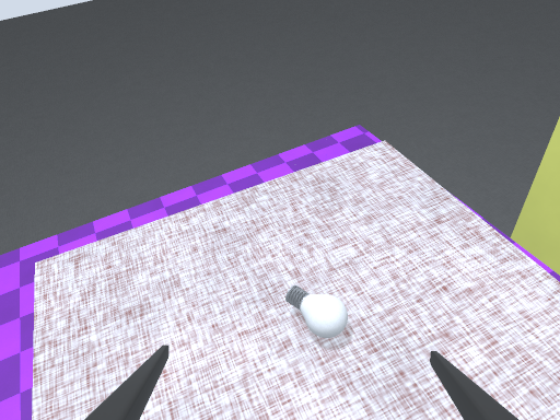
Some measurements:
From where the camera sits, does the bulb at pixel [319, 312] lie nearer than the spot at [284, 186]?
yes

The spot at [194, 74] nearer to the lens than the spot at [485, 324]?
no

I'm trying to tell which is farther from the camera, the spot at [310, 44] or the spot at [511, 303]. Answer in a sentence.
Of the spot at [310, 44] and the spot at [511, 303], the camera is farther from the spot at [310, 44].

